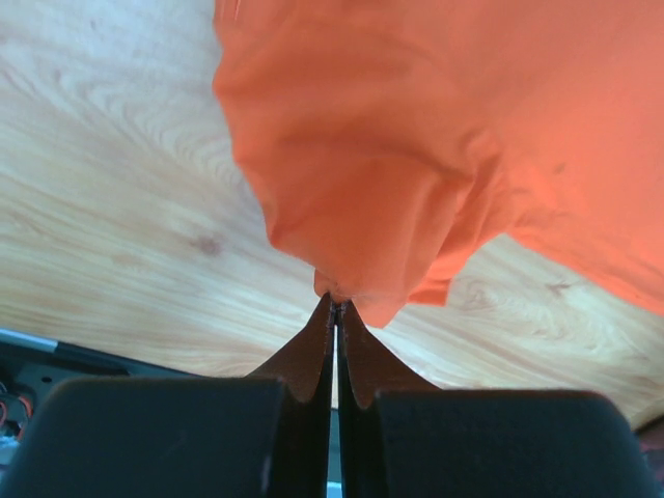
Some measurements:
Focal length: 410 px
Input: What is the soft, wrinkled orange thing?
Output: A piece of fabric
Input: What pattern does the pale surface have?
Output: It has a wood grain pattern with a few darker knots.
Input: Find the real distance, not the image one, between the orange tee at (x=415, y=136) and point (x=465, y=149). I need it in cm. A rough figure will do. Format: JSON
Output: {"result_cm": 3}
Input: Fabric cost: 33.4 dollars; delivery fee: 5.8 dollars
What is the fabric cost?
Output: 33.4 dollars
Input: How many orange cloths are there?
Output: One
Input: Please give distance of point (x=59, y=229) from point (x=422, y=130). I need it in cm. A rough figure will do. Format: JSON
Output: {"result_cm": 20}
